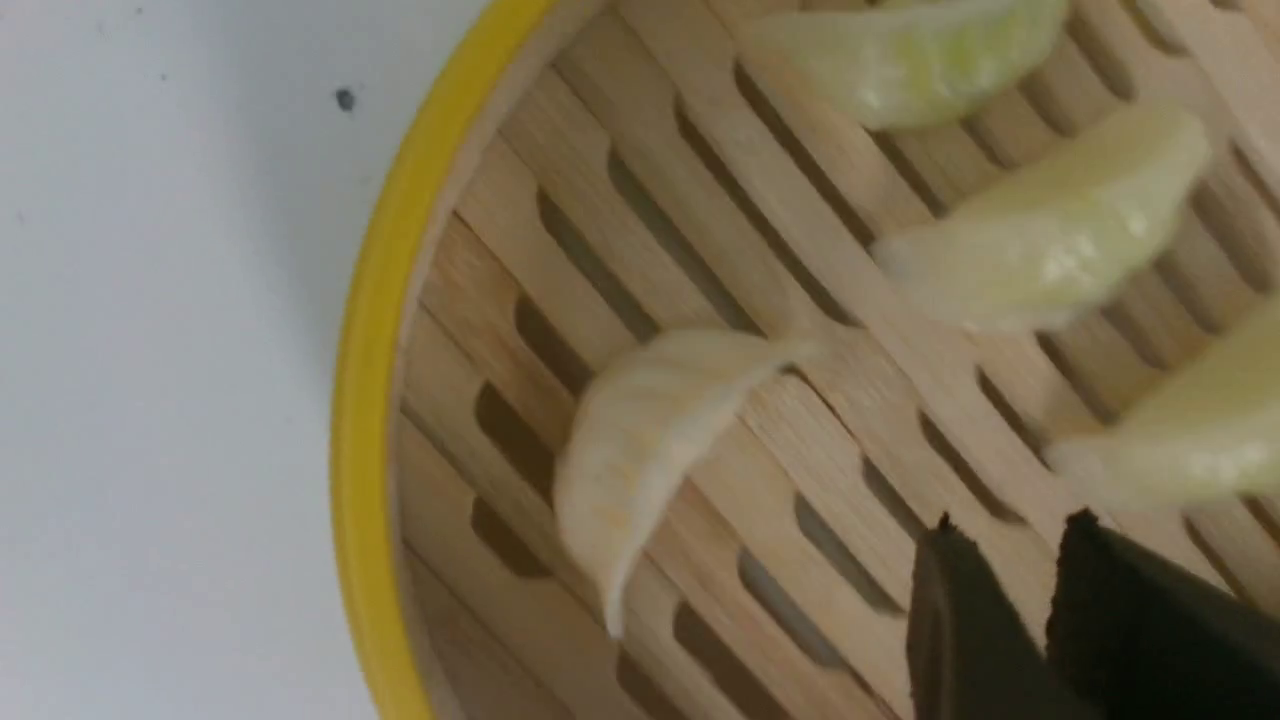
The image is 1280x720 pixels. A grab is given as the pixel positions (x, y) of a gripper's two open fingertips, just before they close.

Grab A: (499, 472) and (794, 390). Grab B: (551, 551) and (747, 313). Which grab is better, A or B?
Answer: A

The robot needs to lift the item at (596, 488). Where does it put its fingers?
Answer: [[503, 397], [721, 519]]

